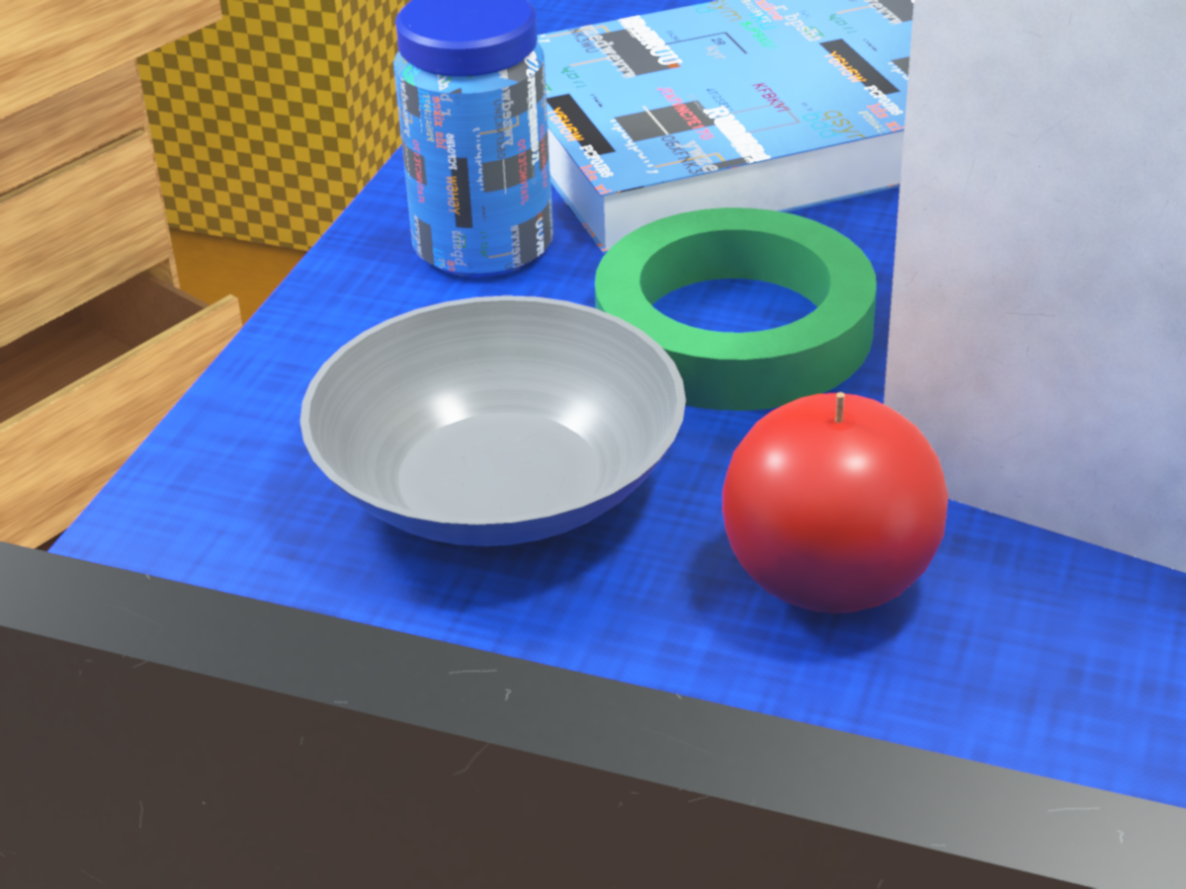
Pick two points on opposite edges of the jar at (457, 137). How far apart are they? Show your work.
True size ≈ 6.0 cm
Endpoints: (402, 141), (548, 133)
Size in the image = √((548 − 402)² + (141 − 133)²) = 146 px
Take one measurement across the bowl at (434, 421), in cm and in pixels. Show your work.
True size ≈ 13.4 cm
Endpoints: (300, 421), (681, 421)
Size in the image = 681 − 300 = 381 px
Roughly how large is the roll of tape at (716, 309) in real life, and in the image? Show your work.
True size ≈ 10.8 cm
Endpoints: (596, 309), (874, 309)
Size in the image = 874 − 596 = 278 px
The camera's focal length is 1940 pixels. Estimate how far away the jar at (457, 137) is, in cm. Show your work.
Depth = focal length × true size / size in the image = 1940 × 6.0 / 146 = 79.7 cm
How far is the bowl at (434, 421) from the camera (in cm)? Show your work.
Depth = focal length × true size / size in the image = 1940 × 13.4 / 381 = 68.2 cm
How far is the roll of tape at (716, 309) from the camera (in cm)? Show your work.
Depth = focal length × true size / size in the image = 1940 × 10.8 / 278 = 75.4 cm
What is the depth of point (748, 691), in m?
0.621
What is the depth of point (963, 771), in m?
0.308
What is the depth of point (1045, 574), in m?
0.661
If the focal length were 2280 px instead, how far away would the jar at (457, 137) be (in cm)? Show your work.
Depth = focal length × true size / size in the image = 2280 × 6.0 / 146 = 93.7 cm
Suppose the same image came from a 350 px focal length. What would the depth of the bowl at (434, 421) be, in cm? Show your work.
Depth = focal length × true size / size in the image = 350 × 13.4 / 381 = 12.3 cm
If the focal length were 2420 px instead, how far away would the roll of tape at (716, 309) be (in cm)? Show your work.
Depth = focal length × true size / size in the image = 2420 × 10.8 / 278 = 94.0 cm
